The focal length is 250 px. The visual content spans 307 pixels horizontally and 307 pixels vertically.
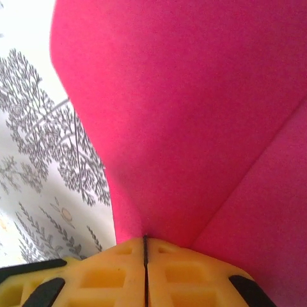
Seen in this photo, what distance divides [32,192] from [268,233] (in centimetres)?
12.4

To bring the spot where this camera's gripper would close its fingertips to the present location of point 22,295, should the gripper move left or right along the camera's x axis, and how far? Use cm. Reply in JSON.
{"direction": "left", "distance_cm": 5.3}

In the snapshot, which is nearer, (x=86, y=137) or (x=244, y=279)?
(x=244, y=279)

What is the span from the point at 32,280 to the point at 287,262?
0.104 m

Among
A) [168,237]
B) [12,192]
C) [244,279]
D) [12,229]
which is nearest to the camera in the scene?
[244,279]

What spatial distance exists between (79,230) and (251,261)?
0.086m

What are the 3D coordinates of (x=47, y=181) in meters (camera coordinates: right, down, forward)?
(-0.053, 0.014, 0.123)

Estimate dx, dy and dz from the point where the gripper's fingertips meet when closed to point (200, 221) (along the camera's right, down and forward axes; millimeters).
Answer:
(17, -15, -17)

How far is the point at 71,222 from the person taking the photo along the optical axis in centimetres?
12.6

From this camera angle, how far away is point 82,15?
0.219ft

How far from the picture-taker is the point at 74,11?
0.068 m

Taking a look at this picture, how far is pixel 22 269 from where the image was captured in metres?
0.115

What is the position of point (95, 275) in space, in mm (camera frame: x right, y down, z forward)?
(-16, 34, 68)

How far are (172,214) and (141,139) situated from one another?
26mm

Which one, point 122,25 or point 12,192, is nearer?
point 122,25

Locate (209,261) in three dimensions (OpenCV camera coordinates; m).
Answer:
(0.015, 0.030, 0.070)

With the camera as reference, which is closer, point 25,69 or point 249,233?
point 249,233

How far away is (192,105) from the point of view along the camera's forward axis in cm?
6.2

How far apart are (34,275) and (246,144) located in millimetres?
109

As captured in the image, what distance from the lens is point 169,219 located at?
0.269 feet

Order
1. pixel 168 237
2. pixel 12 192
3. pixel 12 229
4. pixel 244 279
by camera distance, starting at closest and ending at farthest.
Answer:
pixel 244 279
pixel 168 237
pixel 12 192
pixel 12 229

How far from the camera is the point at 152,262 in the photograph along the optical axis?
0.069 m

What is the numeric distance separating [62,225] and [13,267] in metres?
0.030

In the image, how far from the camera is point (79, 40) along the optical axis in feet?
0.234

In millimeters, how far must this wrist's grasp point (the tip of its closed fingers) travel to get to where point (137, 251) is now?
17

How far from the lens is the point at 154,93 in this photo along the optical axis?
0.065 metres

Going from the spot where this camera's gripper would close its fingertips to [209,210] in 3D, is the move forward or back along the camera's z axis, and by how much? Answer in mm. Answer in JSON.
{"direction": "back", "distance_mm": 20}
